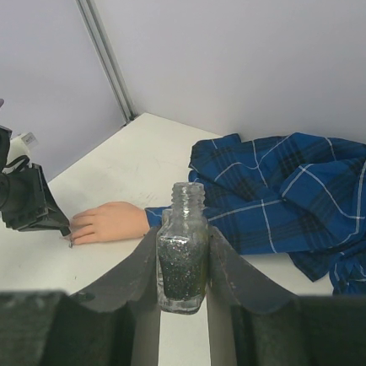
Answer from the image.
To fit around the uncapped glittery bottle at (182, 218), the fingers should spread 0.018 m.
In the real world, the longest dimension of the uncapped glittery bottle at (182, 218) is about 0.047 m.
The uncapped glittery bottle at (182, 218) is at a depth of 0.115 m.
